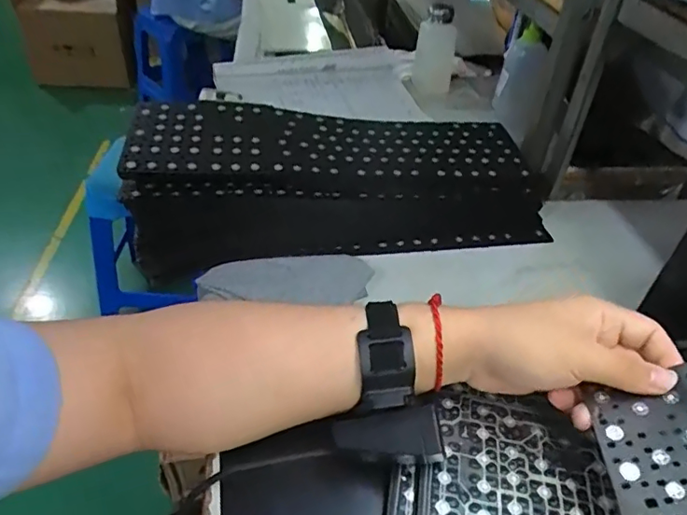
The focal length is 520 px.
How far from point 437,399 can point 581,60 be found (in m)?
0.419

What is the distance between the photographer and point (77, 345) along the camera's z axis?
33.4 centimetres

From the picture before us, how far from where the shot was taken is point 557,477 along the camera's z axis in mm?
343

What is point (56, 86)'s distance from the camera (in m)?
2.246

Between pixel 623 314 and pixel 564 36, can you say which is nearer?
pixel 623 314

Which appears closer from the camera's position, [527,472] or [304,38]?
[527,472]

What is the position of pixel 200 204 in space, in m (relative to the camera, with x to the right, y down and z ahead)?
(-0.148, -0.055, 0.538)

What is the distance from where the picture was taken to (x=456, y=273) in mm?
553

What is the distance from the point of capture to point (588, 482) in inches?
13.38

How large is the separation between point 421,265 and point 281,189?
16.8cm

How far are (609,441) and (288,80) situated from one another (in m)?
0.746

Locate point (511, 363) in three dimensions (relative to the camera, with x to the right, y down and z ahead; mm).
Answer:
(108, 68, 333)

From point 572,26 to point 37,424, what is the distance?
1.949ft

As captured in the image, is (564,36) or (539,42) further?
(539,42)

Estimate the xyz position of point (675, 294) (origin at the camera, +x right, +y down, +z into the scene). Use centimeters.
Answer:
(27.1, 3.0, 42.5)

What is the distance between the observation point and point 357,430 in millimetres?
340

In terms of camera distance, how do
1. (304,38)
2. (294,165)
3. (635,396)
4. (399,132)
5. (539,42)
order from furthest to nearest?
(304,38)
(539,42)
(399,132)
(294,165)
(635,396)

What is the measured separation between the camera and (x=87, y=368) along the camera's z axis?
32.9cm

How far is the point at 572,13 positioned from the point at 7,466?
616mm

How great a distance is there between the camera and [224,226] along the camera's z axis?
54.2 centimetres

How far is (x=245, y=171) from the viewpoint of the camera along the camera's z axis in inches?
21.30

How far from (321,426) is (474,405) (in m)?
0.114

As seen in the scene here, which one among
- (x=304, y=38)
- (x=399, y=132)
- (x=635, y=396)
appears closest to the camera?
(x=635, y=396)
